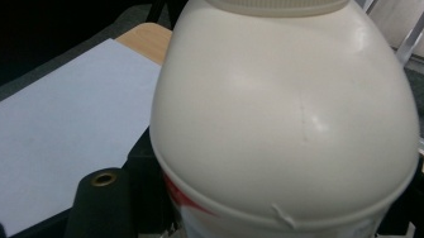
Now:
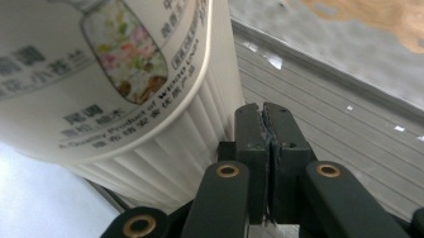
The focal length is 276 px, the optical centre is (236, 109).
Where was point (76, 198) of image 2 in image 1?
out of view
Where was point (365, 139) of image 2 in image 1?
out of view
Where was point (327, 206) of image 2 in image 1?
on the gripper
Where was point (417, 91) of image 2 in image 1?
out of view
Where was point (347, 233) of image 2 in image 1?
on the gripper
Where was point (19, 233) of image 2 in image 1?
out of view
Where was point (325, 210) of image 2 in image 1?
on the gripper
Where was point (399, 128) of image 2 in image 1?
out of view
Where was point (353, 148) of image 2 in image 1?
out of view
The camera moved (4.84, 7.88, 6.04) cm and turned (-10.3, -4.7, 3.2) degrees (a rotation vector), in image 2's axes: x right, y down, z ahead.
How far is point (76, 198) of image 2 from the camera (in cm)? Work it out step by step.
In image 1: out of view, so can't triangulate
Depth by eye ≈ 17.3 cm
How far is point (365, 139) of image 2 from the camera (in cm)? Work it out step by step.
In image 1: out of view, so can't triangulate
Depth by eye ≈ 17.3 cm
